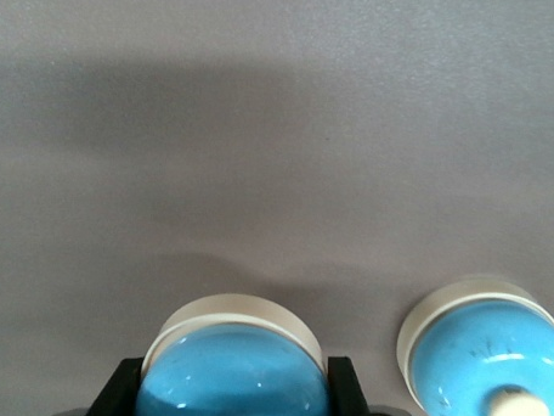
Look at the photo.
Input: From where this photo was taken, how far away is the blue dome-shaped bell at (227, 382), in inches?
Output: 4.8 in.
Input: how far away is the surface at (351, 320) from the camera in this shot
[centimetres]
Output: Somewhere near 19.5 cm.
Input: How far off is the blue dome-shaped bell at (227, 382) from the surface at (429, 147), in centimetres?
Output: It comes to 11.0 cm.
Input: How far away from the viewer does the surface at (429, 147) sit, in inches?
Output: The camera is 6.9 in from the surface at (429, 147).
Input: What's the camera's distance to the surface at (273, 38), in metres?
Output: Estimated at 0.166 m.
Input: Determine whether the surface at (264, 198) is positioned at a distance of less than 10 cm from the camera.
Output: no
